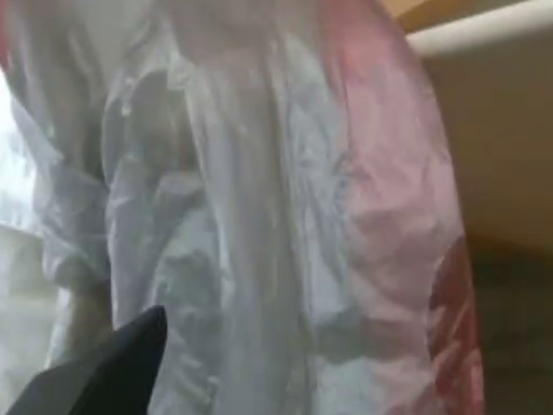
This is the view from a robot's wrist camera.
Query: From where this photo was taken, how far away is the surface at [209, 123] (meters)? Roughly is fine.
Result: 0.13m.
Query: From where this photo was taken, how far away is the surface at [8, 33] (meters)? Roughly is fine.
Result: 0.17m.
Query: From where this photo was taken, how far away is the surface at [150, 102] (meters)? Roughly is fine.
Result: 0.15m.
Query: From where this photo was taken, how far away is the surface at [419, 156] (meters)? Roughly is fine.
Result: 0.11m.
Query: From where this photo was taken, how far away is the surface at [102, 391] (meters)? Roughly is fine.
Result: 0.10m.
Query: From where this photo was taken, how far away is the surface at [39, 342] (meters)? Roughly is fine.
Result: 0.48m.
Query: Estimate depth: the surface at [325, 210]. Report lengths in meters. Roughly is fine.
Result: 0.12m.
